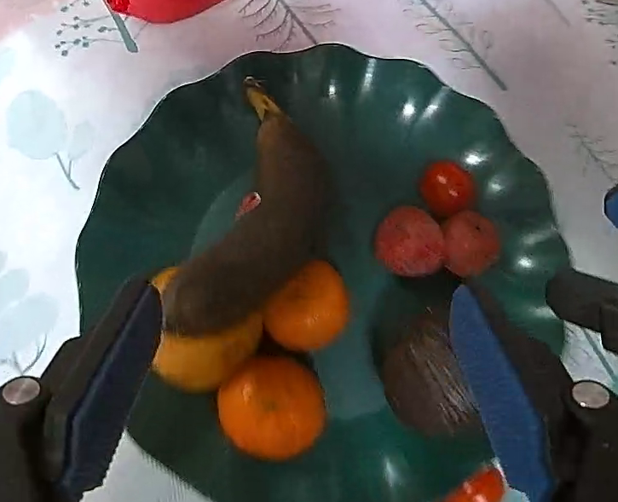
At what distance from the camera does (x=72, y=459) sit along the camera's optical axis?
0.239 ft

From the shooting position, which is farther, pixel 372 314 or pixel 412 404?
pixel 372 314

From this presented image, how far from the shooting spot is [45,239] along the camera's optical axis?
0.258 m

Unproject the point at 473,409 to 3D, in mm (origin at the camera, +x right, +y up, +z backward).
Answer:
(67, -67, -203)

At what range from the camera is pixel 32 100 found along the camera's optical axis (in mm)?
278

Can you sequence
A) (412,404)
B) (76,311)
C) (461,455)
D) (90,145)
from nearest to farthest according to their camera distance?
(412,404), (461,455), (76,311), (90,145)

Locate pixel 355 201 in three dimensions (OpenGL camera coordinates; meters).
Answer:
(0.024, 0.025, -0.268)

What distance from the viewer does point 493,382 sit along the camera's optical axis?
0.097 meters

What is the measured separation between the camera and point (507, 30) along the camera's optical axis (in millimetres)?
312

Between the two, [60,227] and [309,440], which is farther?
[60,227]

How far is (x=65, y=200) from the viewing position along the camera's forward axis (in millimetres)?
264

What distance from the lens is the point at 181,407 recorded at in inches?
8.98

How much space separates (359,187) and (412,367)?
0.105 meters

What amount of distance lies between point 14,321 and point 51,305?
24 millimetres

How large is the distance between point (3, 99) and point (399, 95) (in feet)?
0.787

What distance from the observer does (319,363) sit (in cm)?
24.7

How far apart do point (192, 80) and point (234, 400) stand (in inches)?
7.17

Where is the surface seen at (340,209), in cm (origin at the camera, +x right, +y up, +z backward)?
(1.6, 2.1, -26.6)

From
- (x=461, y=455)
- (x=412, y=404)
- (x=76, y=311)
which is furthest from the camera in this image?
(x=76, y=311)

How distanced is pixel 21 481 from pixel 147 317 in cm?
5.2

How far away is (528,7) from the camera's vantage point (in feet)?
1.047

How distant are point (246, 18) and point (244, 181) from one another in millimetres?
113

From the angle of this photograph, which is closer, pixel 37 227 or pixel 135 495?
pixel 135 495
